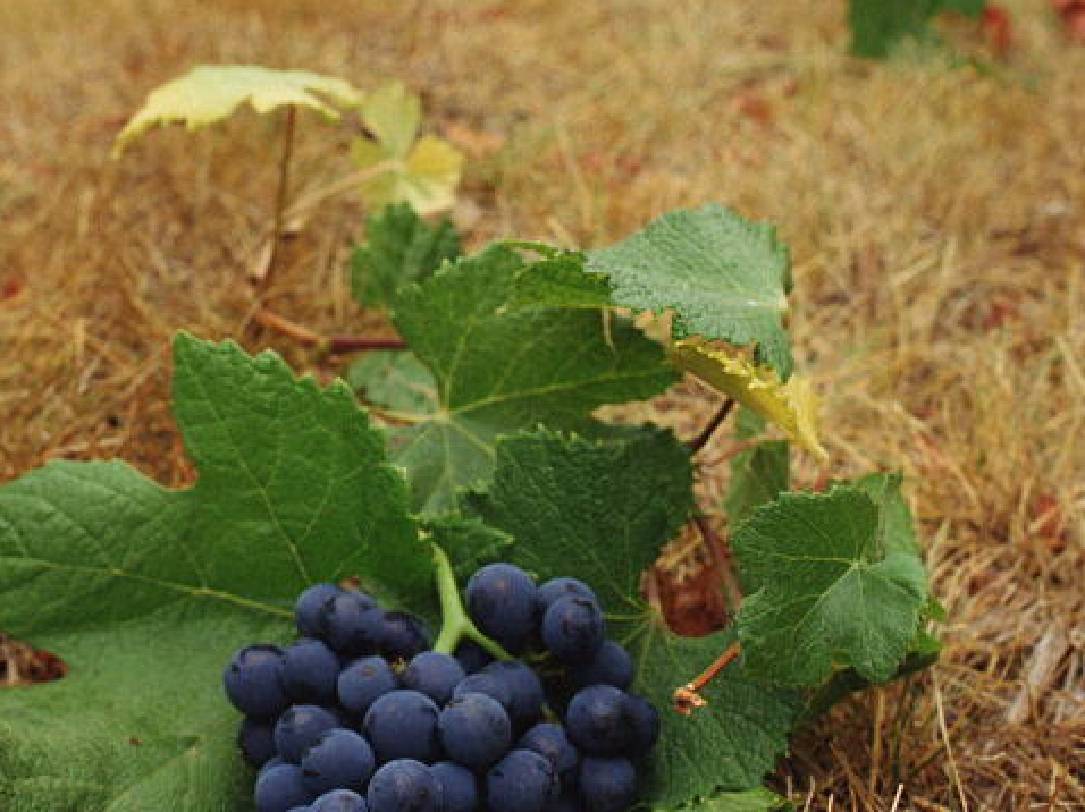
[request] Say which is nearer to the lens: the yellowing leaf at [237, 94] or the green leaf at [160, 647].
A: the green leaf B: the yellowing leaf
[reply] A
